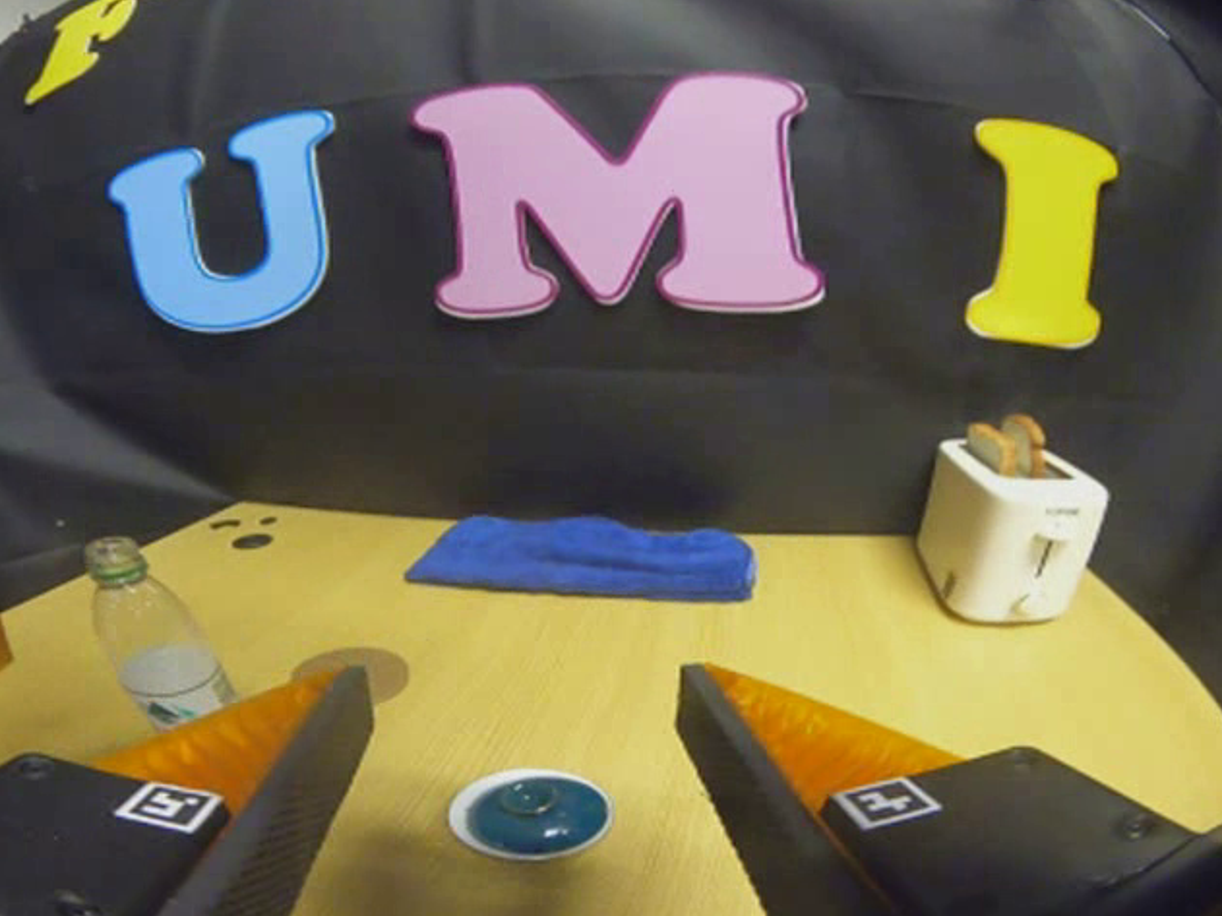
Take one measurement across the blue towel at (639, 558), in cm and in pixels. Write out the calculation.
Real size ≈ 34.0 cm
Edges: (432, 547), (755, 565)
Size in the image = √((755 − 432)² + (565 − 547)²) = 324 px
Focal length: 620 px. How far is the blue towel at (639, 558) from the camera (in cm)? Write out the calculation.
Depth = focal length × real size / size in the image = 620 × 34.0 / 324 = 65.1 cm
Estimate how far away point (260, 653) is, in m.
0.497
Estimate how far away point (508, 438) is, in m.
0.670
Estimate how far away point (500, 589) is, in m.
0.601
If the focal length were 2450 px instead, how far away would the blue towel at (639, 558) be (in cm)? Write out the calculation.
Depth = focal length × real size / size in the image = 2450 × 34.0 / 324 = 257.1 cm
